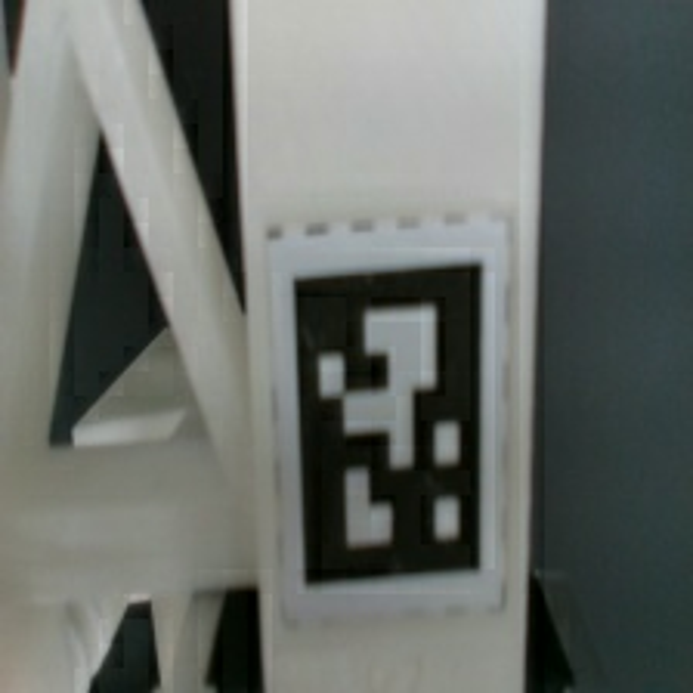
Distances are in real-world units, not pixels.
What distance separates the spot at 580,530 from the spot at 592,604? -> Approx. 2.2 cm.
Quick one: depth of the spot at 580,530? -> Approx. 21.4 cm.
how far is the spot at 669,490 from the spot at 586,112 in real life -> Approx. 10.0 cm.
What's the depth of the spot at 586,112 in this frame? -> Approx. 19.1 cm.
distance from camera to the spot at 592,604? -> Approx. 21.9 cm.
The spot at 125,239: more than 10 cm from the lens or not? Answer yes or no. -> Yes.
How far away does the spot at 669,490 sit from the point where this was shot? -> Approx. 21.2 cm.
